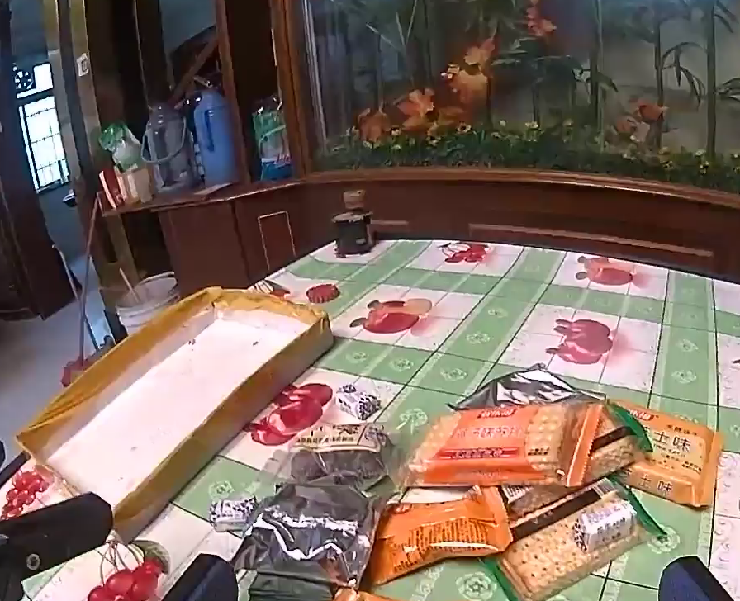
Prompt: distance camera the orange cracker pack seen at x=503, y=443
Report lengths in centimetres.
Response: about 28.8 centimeters

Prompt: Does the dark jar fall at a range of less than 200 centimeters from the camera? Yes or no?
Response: yes

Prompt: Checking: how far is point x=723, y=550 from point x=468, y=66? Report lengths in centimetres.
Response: about 133.2 centimeters

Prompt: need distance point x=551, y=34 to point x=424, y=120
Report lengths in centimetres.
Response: about 44.2 centimeters

